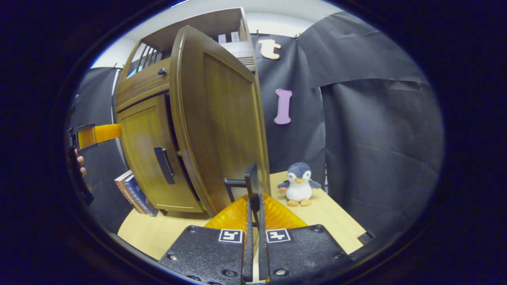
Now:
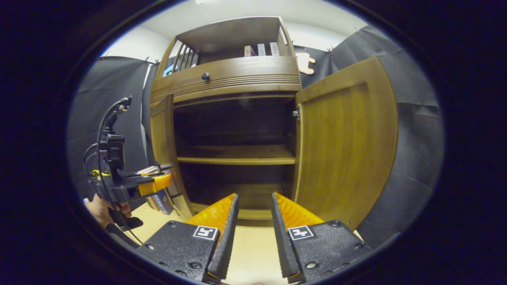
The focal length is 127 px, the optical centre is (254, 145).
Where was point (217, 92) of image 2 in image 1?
[173, 84]
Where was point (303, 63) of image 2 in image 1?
[268, 49]
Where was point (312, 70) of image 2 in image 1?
[277, 55]
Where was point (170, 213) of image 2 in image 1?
[156, 215]
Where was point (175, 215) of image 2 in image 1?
[162, 216]
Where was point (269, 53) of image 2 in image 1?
[229, 42]
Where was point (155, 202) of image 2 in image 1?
[140, 206]
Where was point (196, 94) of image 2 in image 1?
[154, 90]
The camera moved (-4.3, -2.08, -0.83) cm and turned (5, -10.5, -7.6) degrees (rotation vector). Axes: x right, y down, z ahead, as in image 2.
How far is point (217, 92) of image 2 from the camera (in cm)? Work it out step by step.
Match in image 1: (173, 84)
Lens distortion: too large to triangulate
Depth ~ 33.4 cm
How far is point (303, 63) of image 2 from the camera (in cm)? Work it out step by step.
Match in image 1: (268, 49)
Lens distortion: too large to triangulate
Depth ~ 85.0 cm
